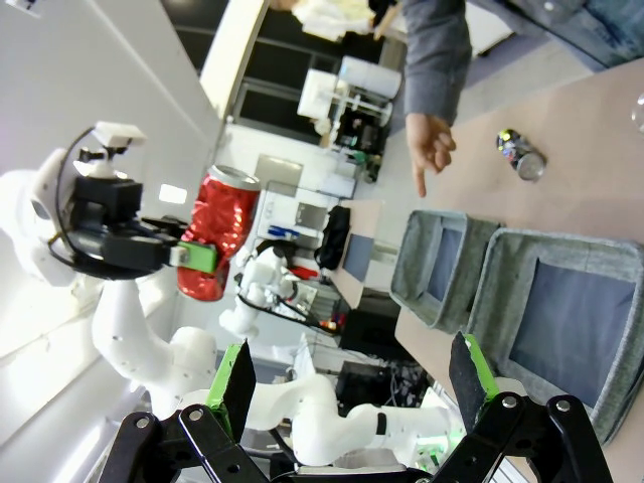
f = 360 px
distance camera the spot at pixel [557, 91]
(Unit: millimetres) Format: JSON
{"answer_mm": 499}
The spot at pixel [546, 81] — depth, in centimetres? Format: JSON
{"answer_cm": 168.2}
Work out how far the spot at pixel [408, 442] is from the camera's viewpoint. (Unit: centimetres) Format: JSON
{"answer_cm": 80.6}
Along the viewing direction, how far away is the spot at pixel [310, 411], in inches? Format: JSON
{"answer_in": 31.1}
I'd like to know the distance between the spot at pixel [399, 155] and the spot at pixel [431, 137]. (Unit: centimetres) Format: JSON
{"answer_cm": 368.0}
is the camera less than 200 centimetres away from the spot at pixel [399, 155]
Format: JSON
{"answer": false}
